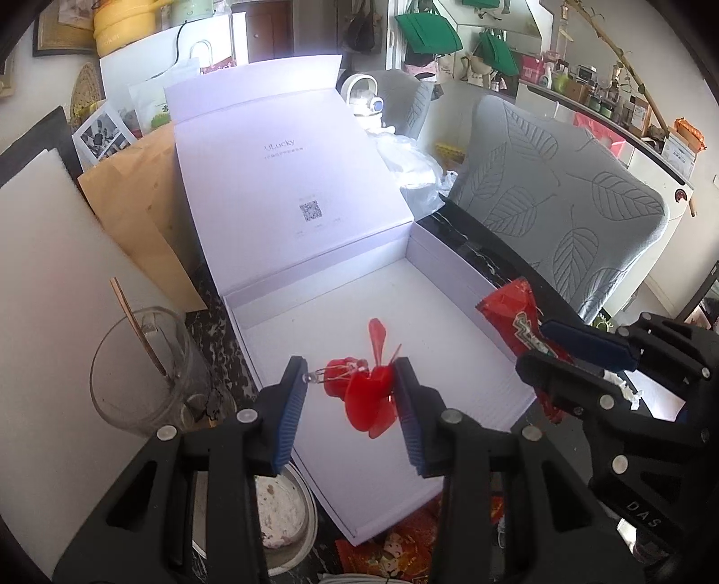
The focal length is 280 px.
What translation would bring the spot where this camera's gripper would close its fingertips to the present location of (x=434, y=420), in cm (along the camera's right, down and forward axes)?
(2.6, 0.6, -5.5)

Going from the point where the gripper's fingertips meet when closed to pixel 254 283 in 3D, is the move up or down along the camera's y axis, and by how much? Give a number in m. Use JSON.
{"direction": "up", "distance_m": 0.040}

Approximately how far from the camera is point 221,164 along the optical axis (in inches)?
9.59

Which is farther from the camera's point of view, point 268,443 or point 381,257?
point 381,257

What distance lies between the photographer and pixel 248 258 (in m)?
0.239

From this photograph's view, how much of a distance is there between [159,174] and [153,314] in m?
0.161

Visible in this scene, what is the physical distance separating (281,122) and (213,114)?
86mm

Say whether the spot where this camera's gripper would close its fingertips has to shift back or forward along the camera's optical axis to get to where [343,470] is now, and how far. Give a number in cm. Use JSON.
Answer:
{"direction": "forward", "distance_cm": 5.3}

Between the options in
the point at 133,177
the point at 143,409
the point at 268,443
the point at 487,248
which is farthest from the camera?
the point at 487,248

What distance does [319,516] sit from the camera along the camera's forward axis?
157 mm

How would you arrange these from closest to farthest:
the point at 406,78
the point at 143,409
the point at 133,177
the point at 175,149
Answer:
1. the point at 143,409
2. the point at 133,177
3. the point at 175,149
4. the point at 406,78

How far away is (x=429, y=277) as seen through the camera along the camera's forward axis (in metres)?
0.315

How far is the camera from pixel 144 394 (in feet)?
0.494

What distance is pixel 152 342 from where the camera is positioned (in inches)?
6.41

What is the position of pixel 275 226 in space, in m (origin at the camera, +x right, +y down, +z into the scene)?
(-0.071, -0.060, 0.251)

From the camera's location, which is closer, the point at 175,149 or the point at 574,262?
the point at 175,149

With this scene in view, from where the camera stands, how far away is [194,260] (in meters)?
0.307

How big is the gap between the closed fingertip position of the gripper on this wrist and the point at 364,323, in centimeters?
14.6

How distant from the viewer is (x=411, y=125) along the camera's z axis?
51.5 cm

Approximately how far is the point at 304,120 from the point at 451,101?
221.4 cm

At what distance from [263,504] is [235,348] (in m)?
0.155

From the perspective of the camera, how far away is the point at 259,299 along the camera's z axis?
253mm

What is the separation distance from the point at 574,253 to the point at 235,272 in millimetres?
519

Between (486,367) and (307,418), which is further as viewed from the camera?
(486,367)

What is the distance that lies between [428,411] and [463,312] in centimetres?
22.7

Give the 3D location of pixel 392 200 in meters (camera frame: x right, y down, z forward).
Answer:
(0.048, -0.100, 0.297)

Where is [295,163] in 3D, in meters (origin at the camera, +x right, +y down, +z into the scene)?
(-0.058, -0.134, 0.269)
